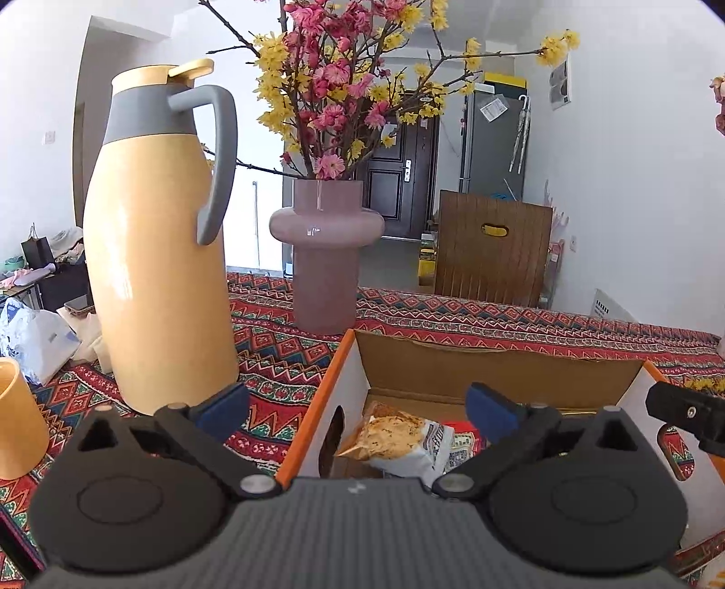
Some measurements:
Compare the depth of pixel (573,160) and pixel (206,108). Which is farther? pixel (206,108)
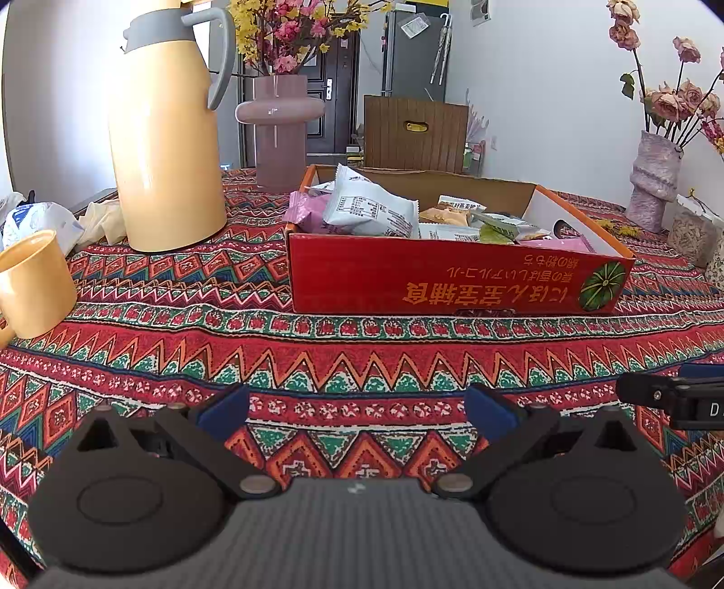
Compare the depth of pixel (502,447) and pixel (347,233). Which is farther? pixel (347,233)
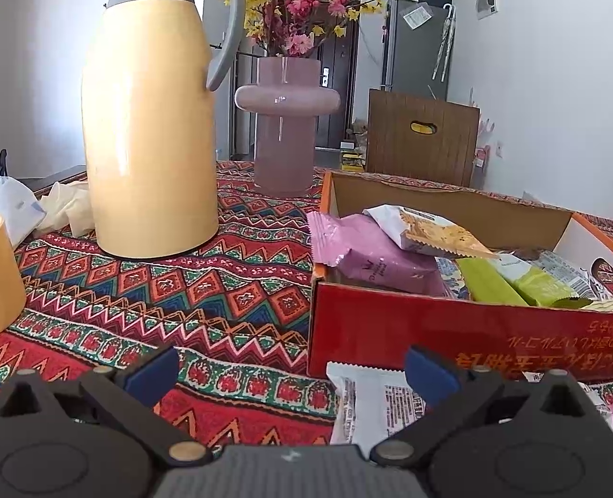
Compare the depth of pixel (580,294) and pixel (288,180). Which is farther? pixel (288,180)
